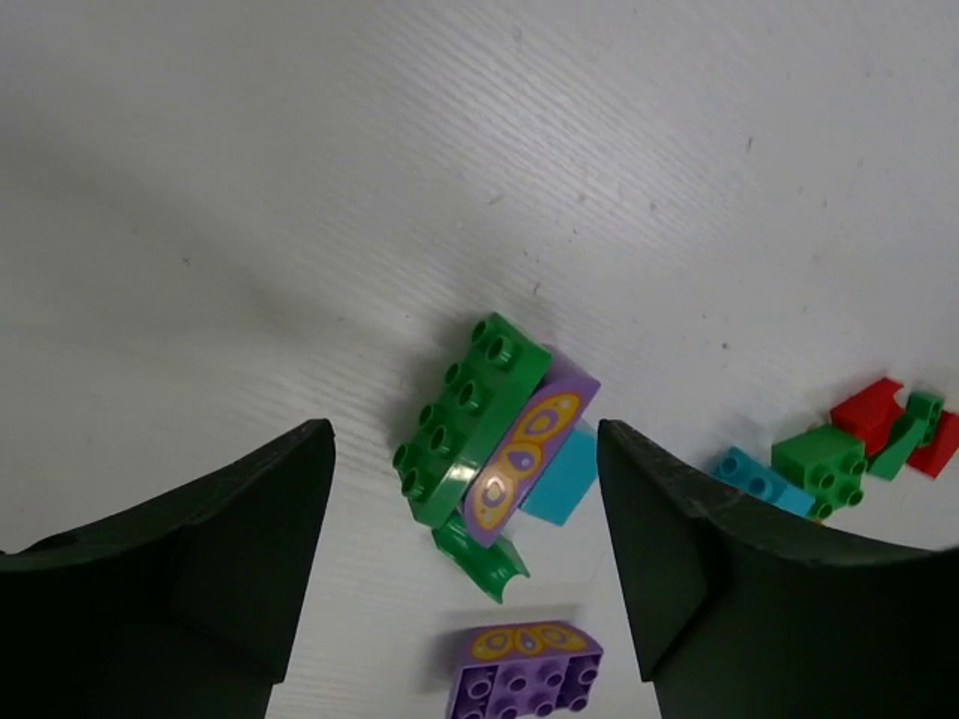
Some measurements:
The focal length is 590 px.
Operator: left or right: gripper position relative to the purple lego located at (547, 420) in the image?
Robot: left
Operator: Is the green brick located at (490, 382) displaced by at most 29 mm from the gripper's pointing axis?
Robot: Yes
